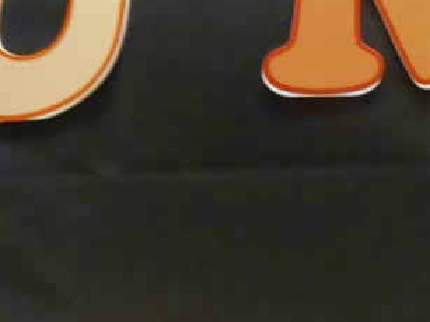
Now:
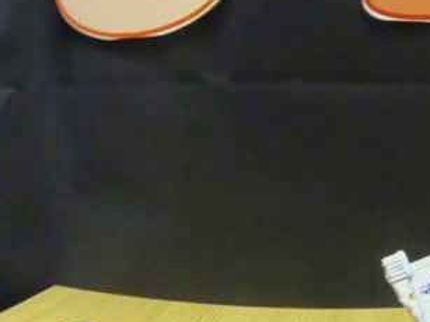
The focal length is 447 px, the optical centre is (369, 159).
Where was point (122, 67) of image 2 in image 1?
[8, 154]
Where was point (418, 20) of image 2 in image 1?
[325, 94]
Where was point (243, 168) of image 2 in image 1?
[142, 266]
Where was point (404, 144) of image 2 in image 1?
[316, 232]
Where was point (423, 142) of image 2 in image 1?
[337, 227]
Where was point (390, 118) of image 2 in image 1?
[298, 204]
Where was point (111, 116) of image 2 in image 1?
out of view
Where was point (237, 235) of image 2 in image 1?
out of view
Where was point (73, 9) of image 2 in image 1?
out of view
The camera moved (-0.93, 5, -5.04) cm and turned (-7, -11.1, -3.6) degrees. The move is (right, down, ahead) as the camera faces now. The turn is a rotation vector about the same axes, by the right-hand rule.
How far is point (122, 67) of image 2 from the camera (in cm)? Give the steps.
Match in image 1: (8, 154)
Lens distortion: too large to triangulate
Depth ≈ 49.6 cm
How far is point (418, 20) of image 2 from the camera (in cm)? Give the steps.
Match in image 1: (325, 94)
Lens distortion: too large to triangulate
Depth ≈ 49.4 cm
